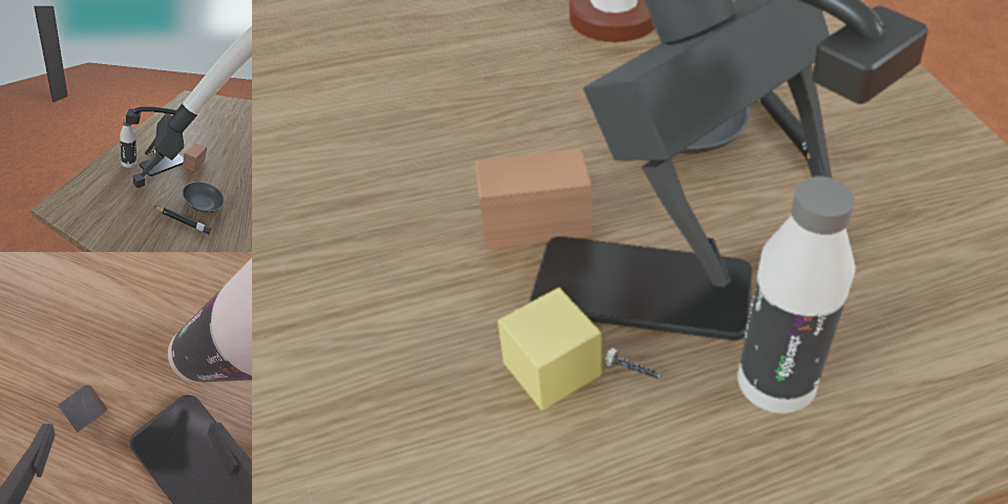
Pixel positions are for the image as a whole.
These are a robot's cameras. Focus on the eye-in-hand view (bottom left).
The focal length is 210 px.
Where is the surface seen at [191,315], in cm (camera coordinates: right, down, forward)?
(5.9, -5.7, 19.0)

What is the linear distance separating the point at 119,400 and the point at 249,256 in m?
0.17

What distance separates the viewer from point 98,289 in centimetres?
19.1

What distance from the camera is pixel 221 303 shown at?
0.280ft

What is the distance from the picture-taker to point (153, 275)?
191 millimetres

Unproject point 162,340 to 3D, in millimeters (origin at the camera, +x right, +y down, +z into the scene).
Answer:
(33, -34, 189)

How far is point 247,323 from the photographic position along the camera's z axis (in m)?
0.07

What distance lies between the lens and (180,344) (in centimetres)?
14.4

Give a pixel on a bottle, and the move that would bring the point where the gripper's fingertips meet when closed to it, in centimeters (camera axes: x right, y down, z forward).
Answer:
(237, 328), offset (3.6, -5.2, -6.5)

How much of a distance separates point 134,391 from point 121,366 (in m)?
0.03

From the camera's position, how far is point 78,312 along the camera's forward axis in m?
0.19

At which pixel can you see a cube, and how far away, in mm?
[82, 407], 160 mm

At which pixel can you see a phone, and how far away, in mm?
(186, 456), 177 mm

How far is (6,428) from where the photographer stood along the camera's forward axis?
0.609 feet

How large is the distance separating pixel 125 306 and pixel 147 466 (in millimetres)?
142

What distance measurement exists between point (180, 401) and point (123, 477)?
8.5cm

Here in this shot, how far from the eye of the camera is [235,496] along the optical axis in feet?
0.58
